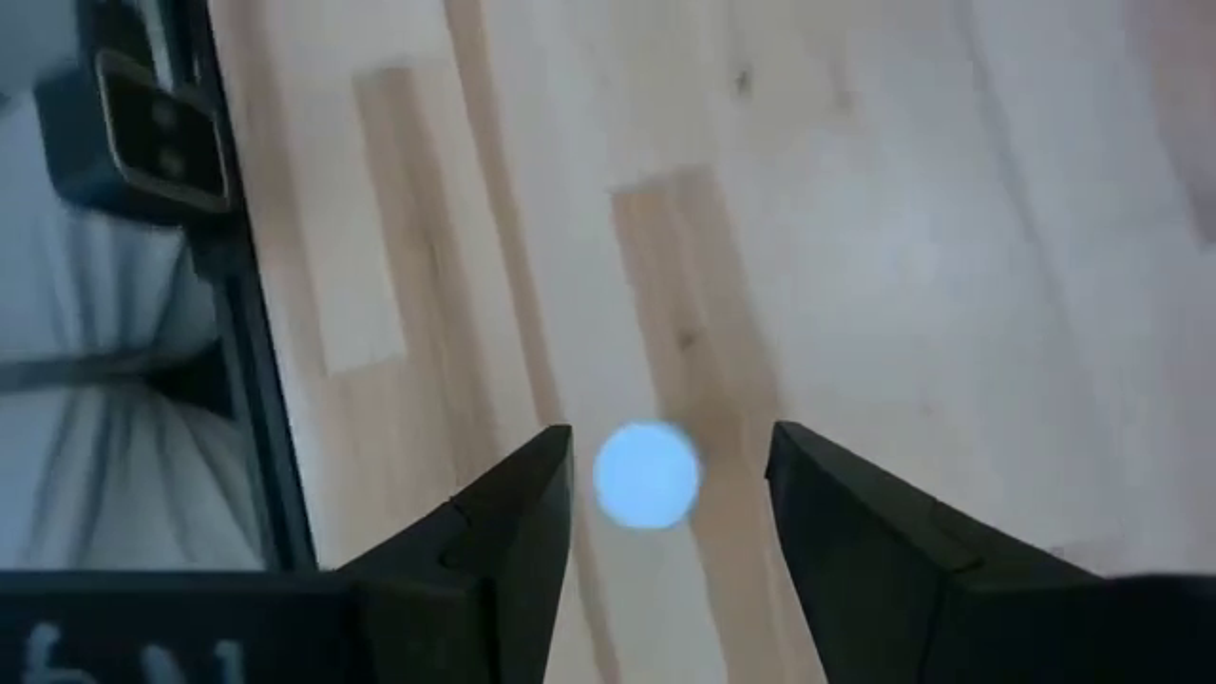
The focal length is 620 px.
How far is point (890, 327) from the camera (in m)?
0.205
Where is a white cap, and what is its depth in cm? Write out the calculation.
Pixel: (646, 474)
Edges: (646, 420), (646, 529)
Size in pixels = 529 - 420 = 109 px
Actual size ≈ 2.7 cm
Depth = focal length × actual size / size in pixels = 620 × 2.7 / 109 = 15.4 cm
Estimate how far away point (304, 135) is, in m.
0.248
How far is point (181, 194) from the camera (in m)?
0.214
